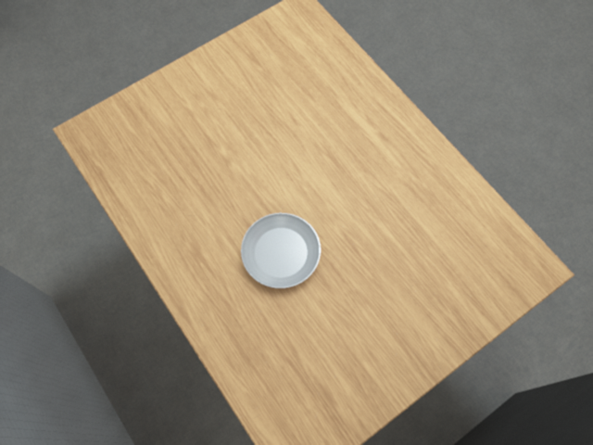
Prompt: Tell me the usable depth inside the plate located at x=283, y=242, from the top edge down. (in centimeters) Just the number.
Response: 1.5

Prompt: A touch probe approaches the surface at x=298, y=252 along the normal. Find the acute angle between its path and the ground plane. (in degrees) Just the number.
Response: 90

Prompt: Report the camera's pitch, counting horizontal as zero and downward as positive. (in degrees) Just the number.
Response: 68

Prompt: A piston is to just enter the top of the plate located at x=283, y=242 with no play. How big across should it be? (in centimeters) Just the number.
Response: 13.5

